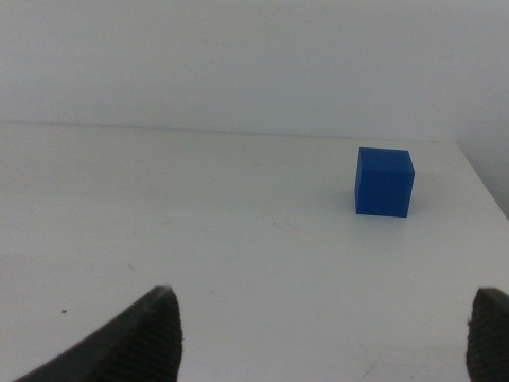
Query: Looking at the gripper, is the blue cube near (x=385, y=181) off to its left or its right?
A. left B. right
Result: B. right
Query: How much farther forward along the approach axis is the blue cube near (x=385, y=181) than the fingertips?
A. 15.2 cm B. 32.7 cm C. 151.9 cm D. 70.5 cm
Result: B. 32.7 cm
